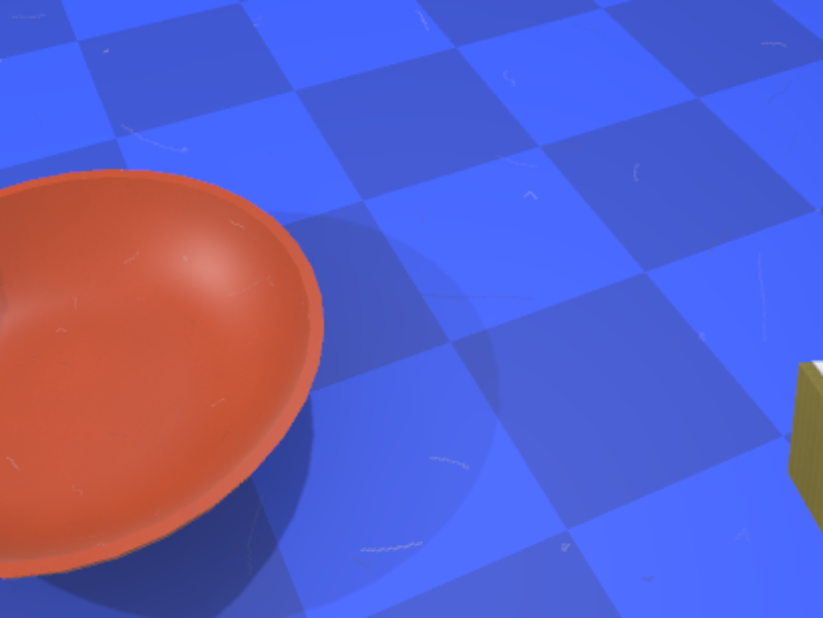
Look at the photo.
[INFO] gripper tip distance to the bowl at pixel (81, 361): 0.16 m
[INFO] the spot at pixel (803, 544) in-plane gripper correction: Right 0.08 m and down 0.08 m
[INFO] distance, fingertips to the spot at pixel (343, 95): 0.23 m
